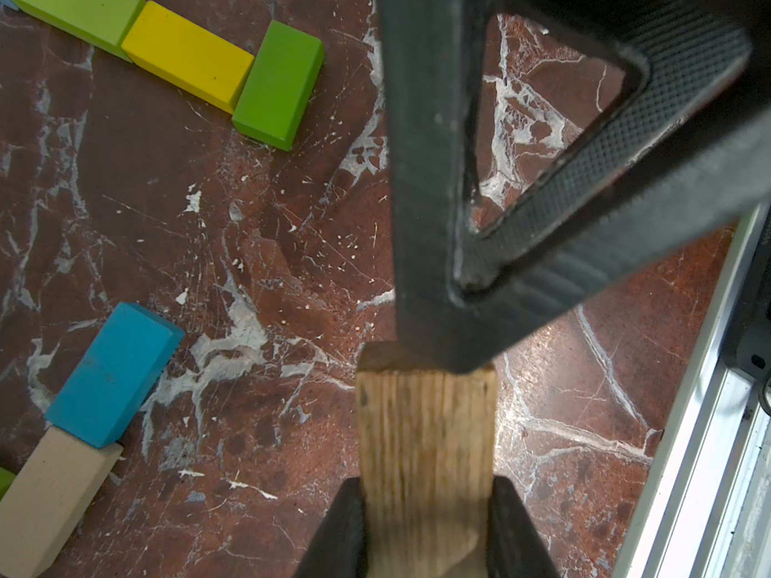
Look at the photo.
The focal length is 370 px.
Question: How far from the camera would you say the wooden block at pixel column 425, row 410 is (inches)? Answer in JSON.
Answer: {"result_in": 3.0}

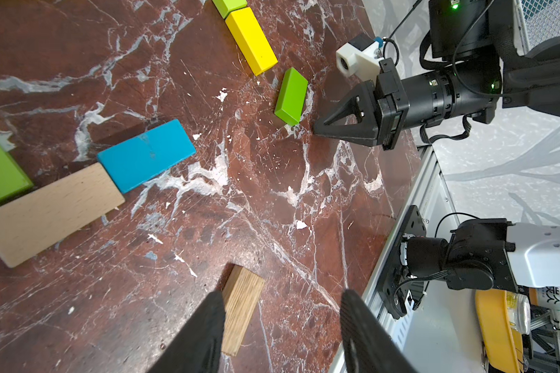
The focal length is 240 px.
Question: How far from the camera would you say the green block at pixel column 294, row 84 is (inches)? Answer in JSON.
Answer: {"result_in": 11.3}

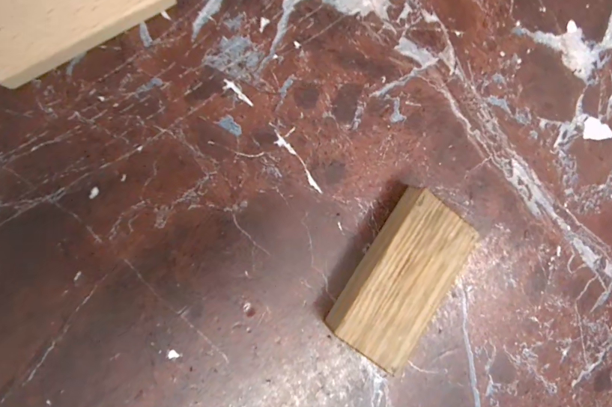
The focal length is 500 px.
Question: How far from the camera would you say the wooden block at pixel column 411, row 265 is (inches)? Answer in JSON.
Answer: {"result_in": 7.2}

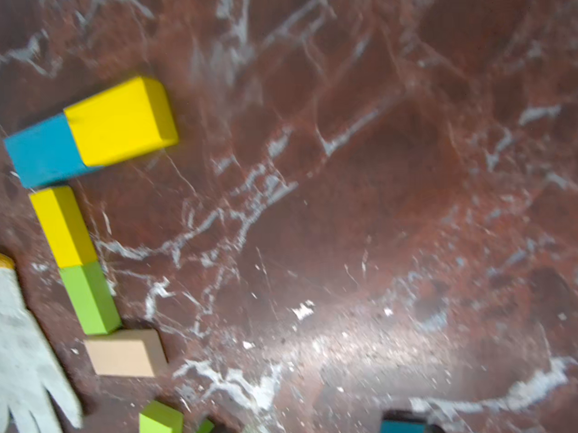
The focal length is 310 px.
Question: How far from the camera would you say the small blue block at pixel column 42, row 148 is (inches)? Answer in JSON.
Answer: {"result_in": 7.6}

